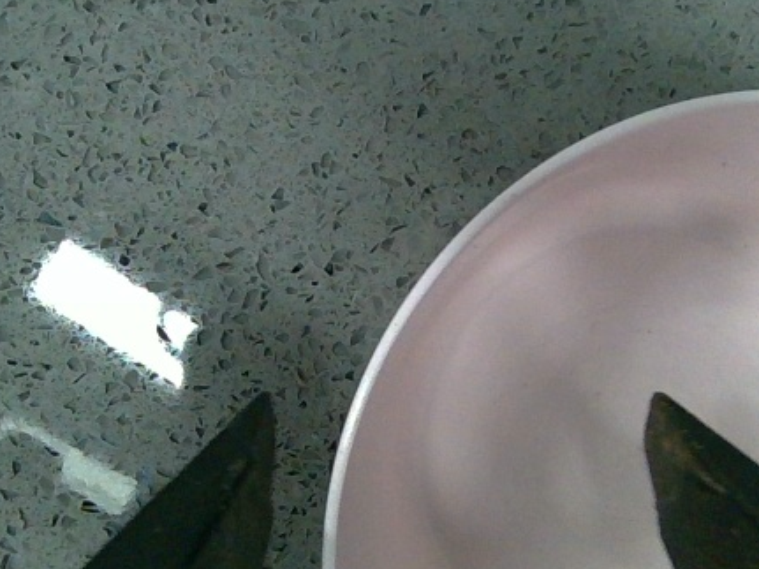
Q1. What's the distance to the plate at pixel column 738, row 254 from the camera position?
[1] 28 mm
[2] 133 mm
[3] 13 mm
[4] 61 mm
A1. [2]

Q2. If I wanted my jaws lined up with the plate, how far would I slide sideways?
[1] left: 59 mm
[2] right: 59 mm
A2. [2]

